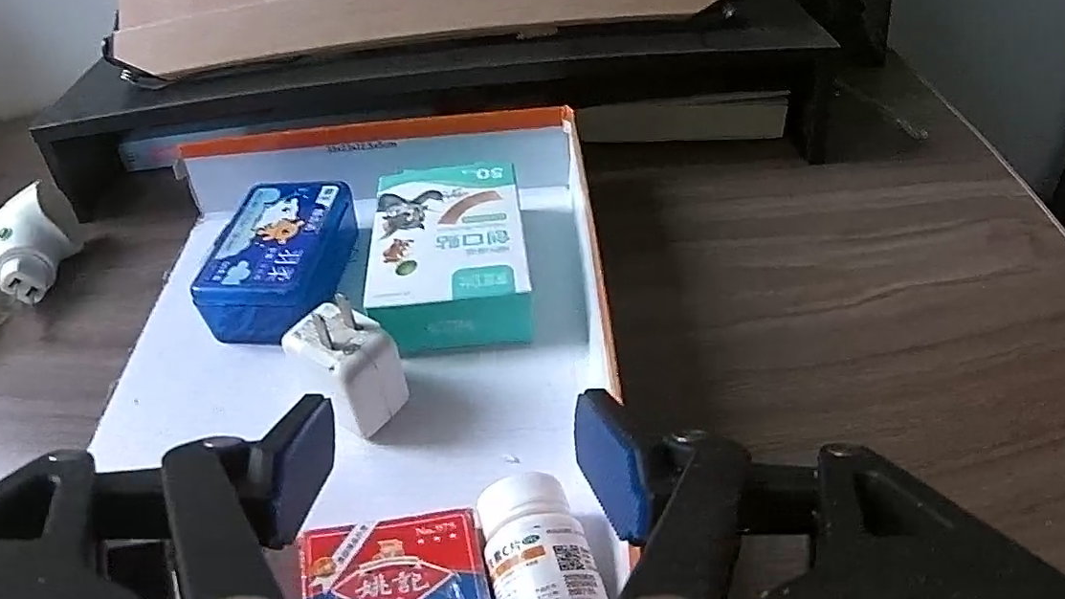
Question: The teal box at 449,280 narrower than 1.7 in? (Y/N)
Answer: N

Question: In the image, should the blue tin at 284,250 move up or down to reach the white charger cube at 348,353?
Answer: Down

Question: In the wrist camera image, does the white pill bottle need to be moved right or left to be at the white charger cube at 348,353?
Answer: Left

